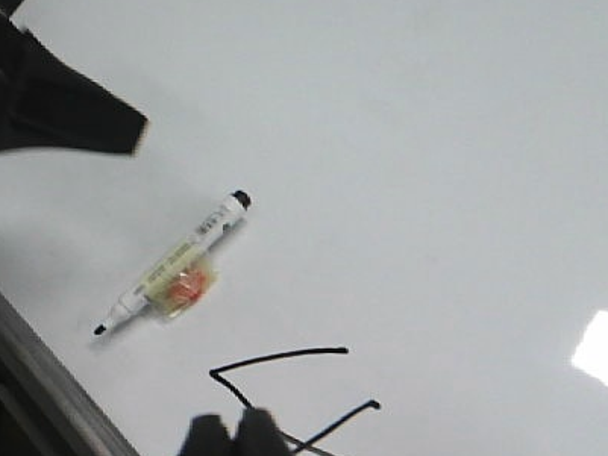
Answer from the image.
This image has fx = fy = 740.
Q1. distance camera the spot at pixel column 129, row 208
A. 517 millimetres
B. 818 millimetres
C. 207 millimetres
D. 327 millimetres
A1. A. 517 millimetres

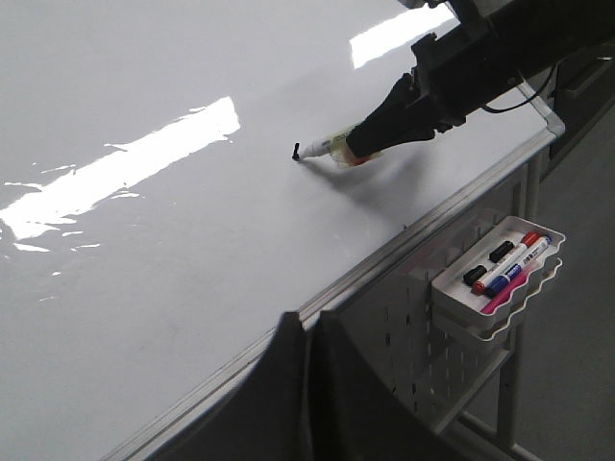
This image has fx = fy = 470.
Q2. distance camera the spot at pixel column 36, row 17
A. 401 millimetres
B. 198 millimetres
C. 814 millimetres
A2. A. 401 millimetres

